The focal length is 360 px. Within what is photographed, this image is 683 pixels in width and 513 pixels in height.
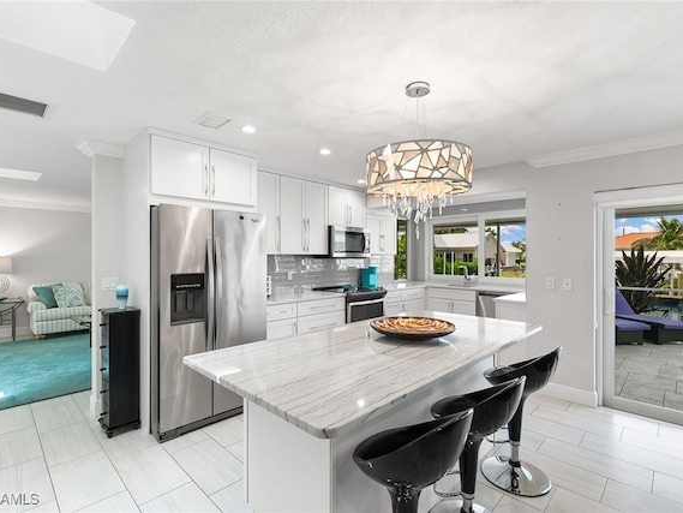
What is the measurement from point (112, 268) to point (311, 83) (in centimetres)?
246

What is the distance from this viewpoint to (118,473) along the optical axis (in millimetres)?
2284

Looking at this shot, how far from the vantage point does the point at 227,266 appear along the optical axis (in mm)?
3026

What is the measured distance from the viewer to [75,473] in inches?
89.9

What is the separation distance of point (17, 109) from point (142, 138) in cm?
74

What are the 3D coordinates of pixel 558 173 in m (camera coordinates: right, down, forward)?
(2.11, -0.81, 3.47)

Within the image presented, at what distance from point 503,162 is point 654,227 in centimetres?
144

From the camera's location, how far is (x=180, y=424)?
277 cm

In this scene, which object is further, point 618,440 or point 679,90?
point 618,440

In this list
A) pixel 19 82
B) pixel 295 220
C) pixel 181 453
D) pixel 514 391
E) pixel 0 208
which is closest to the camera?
pixel 514 391

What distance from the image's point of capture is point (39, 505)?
1.99 m

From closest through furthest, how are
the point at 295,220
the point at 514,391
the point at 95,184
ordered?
the point at 514,391 → the point at 95,184 → the point at 295,220

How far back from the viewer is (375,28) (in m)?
1.53

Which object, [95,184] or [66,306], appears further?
[66,306]

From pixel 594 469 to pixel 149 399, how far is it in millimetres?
3205

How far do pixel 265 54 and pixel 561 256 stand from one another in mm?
3197

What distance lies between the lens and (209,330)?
291 cm

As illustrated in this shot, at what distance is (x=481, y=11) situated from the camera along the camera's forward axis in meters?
1.42

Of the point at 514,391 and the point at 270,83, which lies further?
the point at 270,83

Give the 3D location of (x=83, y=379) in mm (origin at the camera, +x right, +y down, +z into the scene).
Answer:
(-2932, 1390, 4024)

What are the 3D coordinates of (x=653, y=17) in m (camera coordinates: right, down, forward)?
(1.28, -0.98, 1.46)

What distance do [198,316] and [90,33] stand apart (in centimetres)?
197

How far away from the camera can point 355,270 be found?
18.1ft
